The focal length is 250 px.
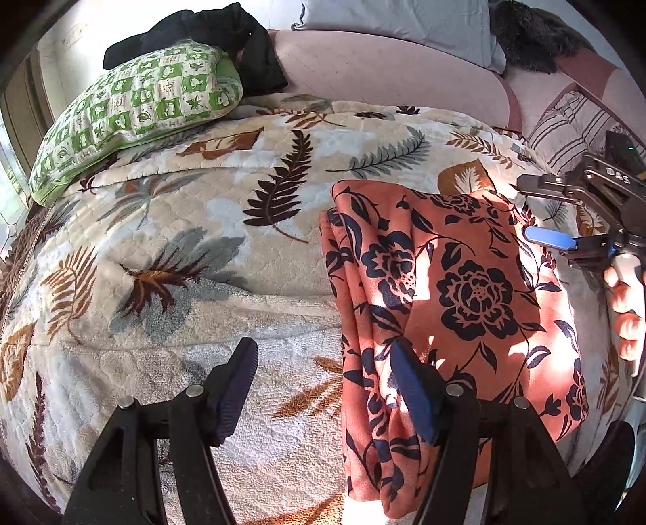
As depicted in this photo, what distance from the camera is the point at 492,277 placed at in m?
0.168

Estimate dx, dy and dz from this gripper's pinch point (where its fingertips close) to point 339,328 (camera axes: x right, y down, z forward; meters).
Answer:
(0.014, 0.004, 0.054)

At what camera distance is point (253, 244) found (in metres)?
0.232

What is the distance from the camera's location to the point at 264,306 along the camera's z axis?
18.7cm

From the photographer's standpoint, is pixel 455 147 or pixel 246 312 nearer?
pixel 246 312

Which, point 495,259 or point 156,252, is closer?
point 495,259

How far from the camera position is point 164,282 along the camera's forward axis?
19.6cm

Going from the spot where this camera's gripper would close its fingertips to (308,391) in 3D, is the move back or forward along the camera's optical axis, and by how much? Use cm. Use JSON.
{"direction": "forward", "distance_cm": 2.9}

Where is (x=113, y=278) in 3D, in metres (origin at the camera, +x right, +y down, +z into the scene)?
(-0.219, 0.002, 0.191)

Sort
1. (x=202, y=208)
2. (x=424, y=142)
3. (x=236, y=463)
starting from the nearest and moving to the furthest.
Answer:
1. (x=236, y=463)
2. (x=202, y=208)
3. (x=424, y=142)

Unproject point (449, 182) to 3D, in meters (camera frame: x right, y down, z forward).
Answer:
(0.191, -0.142, 0.317)

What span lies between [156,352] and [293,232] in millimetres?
171

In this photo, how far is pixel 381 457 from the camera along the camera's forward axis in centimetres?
11.0

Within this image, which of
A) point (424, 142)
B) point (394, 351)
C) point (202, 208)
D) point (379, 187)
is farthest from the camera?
point (424, 142)

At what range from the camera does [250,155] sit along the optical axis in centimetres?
30.0

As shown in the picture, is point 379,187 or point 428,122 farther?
point 428,122

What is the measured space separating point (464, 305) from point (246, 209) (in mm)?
233

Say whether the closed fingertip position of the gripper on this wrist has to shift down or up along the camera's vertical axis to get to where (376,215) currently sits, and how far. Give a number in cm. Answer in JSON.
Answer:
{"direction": "up", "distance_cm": 8.3}

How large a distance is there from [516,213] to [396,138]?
9.32 inches

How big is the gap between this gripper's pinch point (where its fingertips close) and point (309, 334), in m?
0.053

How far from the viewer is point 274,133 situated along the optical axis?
1.096 feet

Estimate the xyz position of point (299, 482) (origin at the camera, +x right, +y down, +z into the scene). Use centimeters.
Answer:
(-1.5, 13.6, 12.1)

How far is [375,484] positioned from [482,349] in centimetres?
11.1

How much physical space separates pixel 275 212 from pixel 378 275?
150mm

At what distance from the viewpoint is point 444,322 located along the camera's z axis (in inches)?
5.82

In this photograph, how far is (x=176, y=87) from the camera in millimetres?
260

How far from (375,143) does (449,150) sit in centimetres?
15.3
